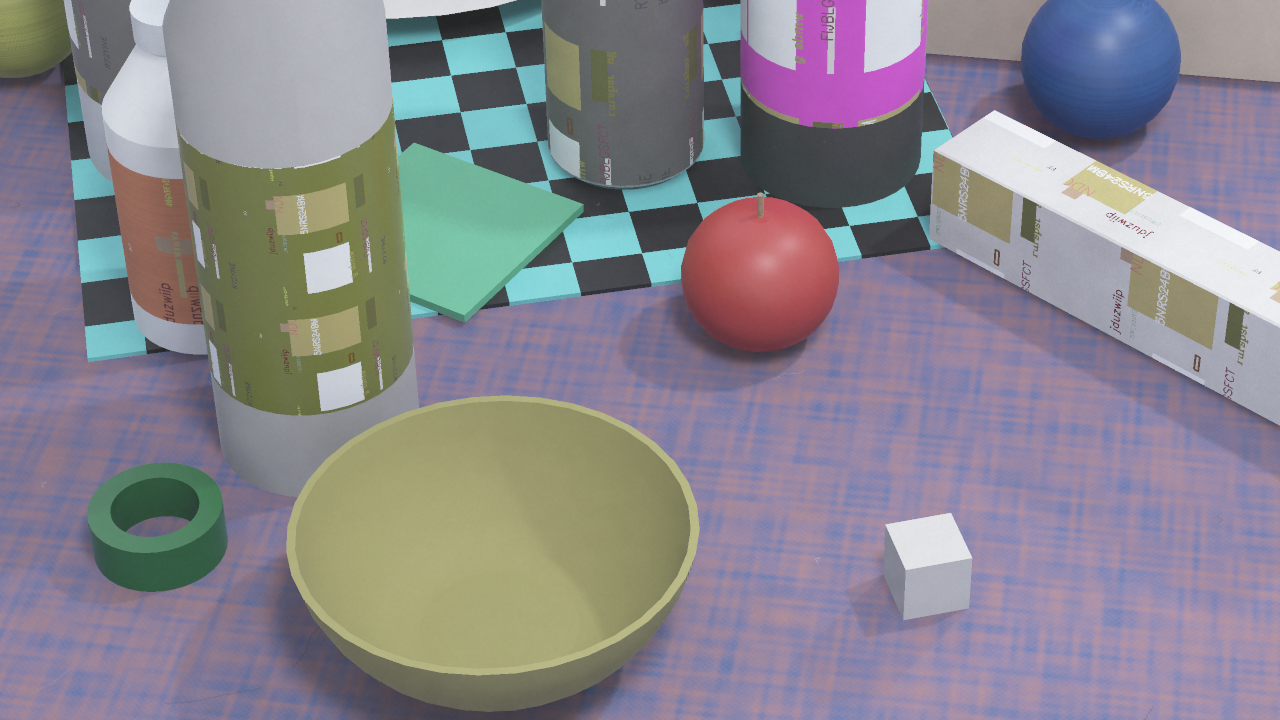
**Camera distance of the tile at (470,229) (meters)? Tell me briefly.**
Somewhere near 1.26 m.

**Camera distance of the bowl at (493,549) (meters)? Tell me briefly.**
Somewhere near 1.11 m.

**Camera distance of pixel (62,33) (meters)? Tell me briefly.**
Somewhere near 1.33 m.

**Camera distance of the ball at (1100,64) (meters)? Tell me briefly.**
Somewhere near 1.26 m.

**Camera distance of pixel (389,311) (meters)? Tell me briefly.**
Somewhere near 1.11 m.

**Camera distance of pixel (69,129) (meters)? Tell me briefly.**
Somewhere near 1.32 m.

